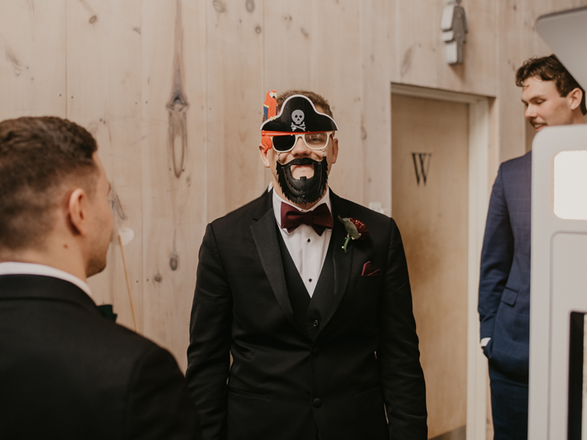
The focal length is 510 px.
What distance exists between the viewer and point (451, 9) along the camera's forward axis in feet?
9.02

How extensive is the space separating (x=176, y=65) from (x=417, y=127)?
150 cm

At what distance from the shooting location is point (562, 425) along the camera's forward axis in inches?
27.6

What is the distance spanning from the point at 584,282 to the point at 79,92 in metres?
1.61

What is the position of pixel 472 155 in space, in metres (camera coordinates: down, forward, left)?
(-0.40, 3.19, -1.12)

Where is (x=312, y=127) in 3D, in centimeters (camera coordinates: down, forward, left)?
(-27, 150, -6)

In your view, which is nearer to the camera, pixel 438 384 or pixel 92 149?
pixel 92 149

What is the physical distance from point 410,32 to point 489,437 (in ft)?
7.79

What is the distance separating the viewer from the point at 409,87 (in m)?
2.70

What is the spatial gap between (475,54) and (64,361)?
2.88 m

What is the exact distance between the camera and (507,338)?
1.93m

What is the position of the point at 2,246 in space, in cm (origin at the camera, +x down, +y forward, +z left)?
(4, 79, 45)

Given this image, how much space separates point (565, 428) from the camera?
70cm

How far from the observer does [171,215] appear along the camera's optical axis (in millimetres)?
1923

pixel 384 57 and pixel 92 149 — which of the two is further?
pixel 384 57

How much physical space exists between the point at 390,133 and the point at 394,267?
1.32m

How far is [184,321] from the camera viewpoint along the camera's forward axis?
6.45 ft

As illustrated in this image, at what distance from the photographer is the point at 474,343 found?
315 centimetres

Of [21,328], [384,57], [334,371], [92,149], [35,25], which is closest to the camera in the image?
[21,328]

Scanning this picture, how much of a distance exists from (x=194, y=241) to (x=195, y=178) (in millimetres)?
241

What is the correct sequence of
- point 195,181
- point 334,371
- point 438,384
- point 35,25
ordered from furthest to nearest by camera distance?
point 438,384
point 195,181
point 35,25
point 334,371

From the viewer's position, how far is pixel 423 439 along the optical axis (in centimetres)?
147

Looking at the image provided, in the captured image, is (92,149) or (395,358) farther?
(395,358)
